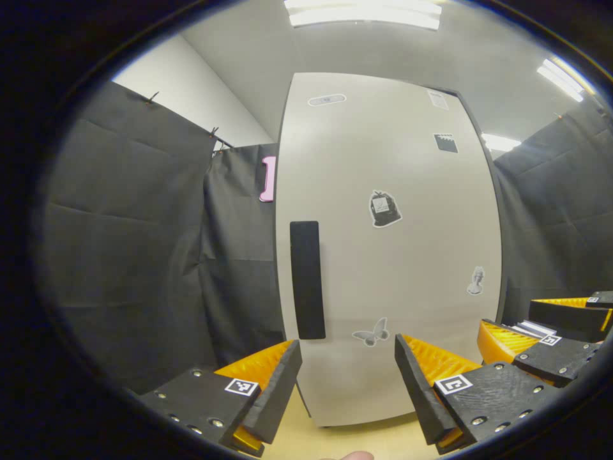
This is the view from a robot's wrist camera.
**Give the 3D distance separating point (191, 267) and point (221, 330). Report lengths in cm. Format: JSON**
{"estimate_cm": 39.6}

**Is point (232, 167) or point (165, 251) the nearer one? Format: JSON**
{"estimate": "point (165, 251)"}

**which one closer to camera, point (209, 136) or point (191, 267)? Format: JSON**
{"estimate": "point (191, 267)"}

**Not the pixel distance, the real one: how far is point (232, 167) from point (165, 251), in cm? Format: JSON**
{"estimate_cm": 67.3}

**depth from camera for point (221, 330)
Report lengths in cm. Format: JSON**
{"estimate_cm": 88.9}

